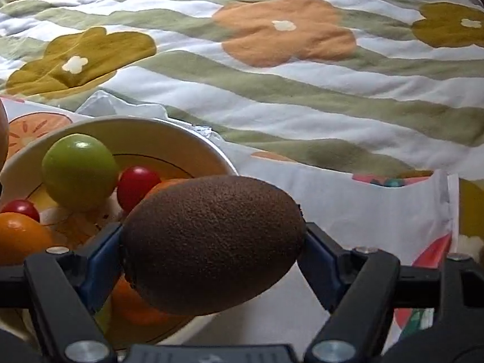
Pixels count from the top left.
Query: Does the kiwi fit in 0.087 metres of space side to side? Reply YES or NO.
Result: YES
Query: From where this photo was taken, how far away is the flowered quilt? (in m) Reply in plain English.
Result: Approximately 0.731 metres.
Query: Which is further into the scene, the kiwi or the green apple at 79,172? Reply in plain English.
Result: I think the green apple.
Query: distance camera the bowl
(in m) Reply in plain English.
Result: Close to 0.331 metres.
